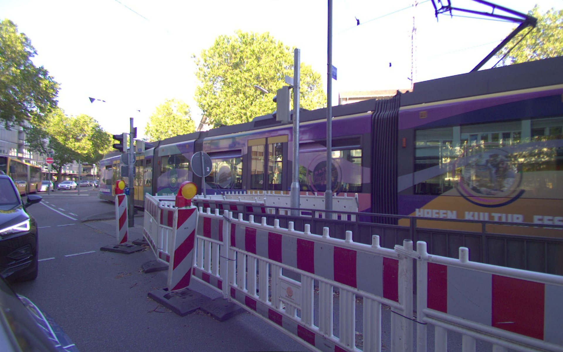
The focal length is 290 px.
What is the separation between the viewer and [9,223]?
379 cm

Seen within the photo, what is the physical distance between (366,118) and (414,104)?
0.96 metres

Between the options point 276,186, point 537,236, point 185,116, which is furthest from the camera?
point 185,116

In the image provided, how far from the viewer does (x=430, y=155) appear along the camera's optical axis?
17.9 feet

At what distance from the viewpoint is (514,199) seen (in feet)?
15.4

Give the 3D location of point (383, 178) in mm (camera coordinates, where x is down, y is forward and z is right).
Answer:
(70, 5987, 2173)

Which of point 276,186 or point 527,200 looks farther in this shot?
point 276,186

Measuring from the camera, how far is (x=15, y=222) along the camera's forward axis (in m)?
3.86

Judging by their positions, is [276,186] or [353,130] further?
[276,186]

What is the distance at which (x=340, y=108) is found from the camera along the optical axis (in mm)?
6909

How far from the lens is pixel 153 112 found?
66.1m

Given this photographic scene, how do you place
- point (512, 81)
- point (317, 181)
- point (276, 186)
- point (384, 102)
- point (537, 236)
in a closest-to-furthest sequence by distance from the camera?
point (537, 236)
point (512, 81)
point (384, 102)
point (317, 181)
point (276, 186)

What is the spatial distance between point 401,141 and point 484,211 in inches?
132

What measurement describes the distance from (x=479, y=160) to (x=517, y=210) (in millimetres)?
946

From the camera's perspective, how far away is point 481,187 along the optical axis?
4.94 meters

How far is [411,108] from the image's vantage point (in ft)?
18.7

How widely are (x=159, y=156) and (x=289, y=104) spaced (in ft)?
29.7

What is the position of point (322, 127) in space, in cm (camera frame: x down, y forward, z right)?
(-110, 695, 107)

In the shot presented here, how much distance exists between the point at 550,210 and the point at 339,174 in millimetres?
3556

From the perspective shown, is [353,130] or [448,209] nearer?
[448,209]

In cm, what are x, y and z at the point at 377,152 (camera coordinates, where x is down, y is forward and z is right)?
(-45, 606, 208)

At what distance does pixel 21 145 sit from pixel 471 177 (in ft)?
275

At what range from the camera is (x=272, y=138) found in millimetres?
7993
